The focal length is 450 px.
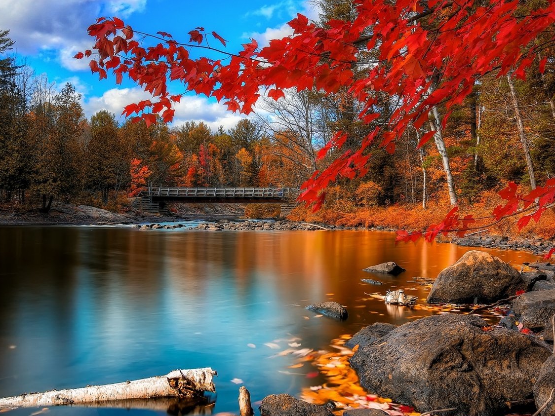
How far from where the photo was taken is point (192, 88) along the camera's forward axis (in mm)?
3624

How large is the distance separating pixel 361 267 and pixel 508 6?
1208 cm

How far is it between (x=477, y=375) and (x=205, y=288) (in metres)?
8.15

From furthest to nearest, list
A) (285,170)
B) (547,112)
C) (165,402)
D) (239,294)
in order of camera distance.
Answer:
(285,170), (547,112), (239,294), (165,402)

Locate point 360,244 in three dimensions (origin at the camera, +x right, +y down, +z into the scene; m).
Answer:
(4.09, 1.79, 22.20)

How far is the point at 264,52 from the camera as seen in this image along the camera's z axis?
3103 mm

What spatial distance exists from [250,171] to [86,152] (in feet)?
114

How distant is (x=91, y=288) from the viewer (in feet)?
37.8

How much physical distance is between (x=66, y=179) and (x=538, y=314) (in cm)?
4241

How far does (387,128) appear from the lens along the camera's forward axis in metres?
3.44

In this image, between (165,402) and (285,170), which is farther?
(285,170)

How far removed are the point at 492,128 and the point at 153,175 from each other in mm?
47742

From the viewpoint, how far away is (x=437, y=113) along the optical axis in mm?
24452

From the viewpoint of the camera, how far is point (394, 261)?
15.2m

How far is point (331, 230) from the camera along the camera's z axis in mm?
33937

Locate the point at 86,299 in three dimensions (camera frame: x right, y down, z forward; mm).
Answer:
(-4308, 2073, 10125)

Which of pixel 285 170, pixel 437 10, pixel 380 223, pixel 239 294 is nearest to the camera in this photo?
pixel 437 10

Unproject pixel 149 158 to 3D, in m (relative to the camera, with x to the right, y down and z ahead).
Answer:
(-16.87, -6.44, 59.94)

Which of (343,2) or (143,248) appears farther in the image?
(343,2)

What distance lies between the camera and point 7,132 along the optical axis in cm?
3684

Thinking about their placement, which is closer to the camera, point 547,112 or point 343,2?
point 547,112

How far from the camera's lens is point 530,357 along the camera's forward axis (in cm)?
444

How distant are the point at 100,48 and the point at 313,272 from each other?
35.4 feet
